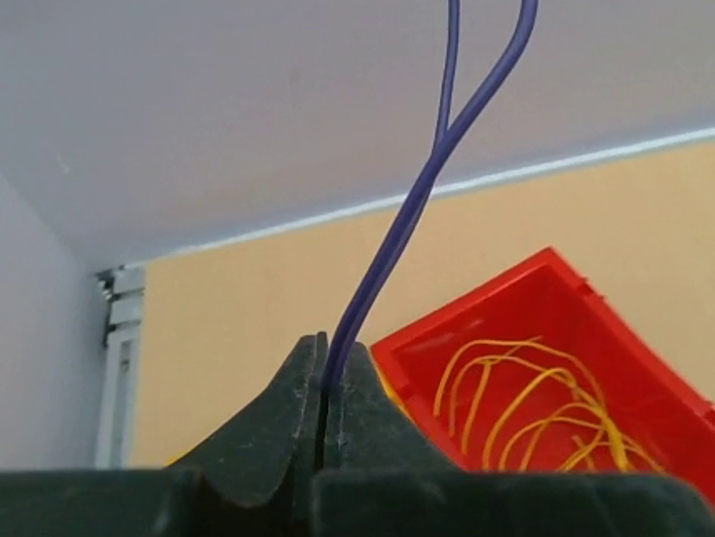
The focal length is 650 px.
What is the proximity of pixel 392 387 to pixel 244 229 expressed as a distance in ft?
0.784

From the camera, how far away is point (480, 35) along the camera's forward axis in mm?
413

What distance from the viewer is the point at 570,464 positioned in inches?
14.11

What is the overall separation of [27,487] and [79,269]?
0.536 m

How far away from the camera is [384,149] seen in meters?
0.480

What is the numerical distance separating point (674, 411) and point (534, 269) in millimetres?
100

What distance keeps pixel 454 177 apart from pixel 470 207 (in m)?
0.030

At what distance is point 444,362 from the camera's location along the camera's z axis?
1.201 ft

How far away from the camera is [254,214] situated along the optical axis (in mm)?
517

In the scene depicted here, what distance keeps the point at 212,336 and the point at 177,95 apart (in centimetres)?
16.8

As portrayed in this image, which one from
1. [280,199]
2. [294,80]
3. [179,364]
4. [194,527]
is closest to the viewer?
[194,527]

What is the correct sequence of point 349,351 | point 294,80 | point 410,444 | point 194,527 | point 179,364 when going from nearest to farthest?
point 194,527 → point 410,444 → point 349,351 → point 294,80 → point 179,364

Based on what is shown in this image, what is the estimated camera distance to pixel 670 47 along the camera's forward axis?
1.432ft

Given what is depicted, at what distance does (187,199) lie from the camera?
49.5cm

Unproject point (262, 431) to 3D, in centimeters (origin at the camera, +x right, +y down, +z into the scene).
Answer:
(-1.3, 2.3, 9.1)

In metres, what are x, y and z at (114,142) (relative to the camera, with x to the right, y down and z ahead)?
(-0.166, -0.086, 0.445)

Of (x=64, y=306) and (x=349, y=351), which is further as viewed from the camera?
(x=64, y=306)

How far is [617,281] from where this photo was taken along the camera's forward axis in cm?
43.7

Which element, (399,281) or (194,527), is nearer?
(194,527)

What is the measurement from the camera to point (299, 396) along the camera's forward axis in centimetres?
10.5

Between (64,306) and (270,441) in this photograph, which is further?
(64,306)

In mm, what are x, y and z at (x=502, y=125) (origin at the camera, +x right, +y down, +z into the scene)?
(105, -103, 475)
